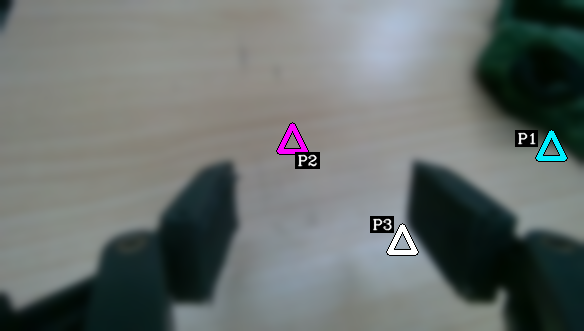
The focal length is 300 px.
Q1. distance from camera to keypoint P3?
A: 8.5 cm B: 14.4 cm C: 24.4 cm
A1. B

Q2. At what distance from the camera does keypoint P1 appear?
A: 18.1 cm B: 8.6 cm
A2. A

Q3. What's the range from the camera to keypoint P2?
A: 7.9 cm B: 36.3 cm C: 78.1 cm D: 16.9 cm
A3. D

